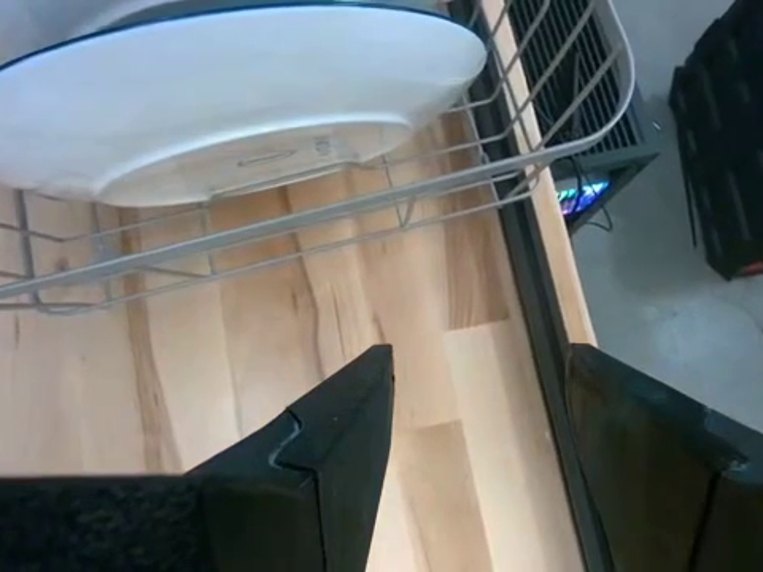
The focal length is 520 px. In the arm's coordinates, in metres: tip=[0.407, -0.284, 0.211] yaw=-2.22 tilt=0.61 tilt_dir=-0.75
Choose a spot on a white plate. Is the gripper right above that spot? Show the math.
White plate: at (228, 96)
Where the gripper would land: (439, 397)
Error right in the image ≈ -0.075 m
Error up in the image ≈ 0.085 m
Image right, in the arm's axes = (cos(yaw), sin(yaw)) = (cos(-2.22), sin(-2.22)) = (-0.605, -0.797)
Image up, in the arm's axes = (-sin(yaw), cos(yaw)) = (0.797, -0.605)
Move = error right × image right + error up × image up = -0.075 × (-0.605, -0.797) + 0.085 × (0.797, -0.605) = (0.113, 0.008) m
Target = tip + move = (0.407, -0.284) + (0.113, 0.008) = (0.520, -0.276) m
Length of the move = √(0.113² + 0.008²) = 0.113 m
Lined up (within 0.02 m)? 0.113 ≥ 0.02, so no
